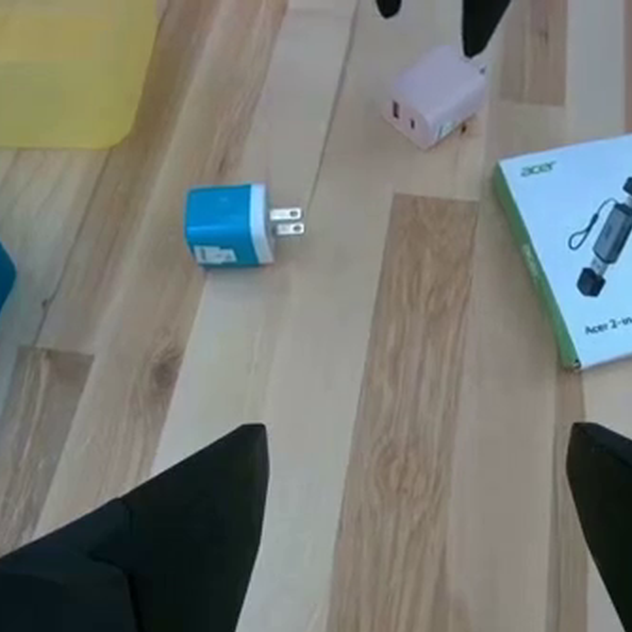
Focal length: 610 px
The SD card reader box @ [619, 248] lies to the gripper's right.
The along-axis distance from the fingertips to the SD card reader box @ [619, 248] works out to 20.3 cm.
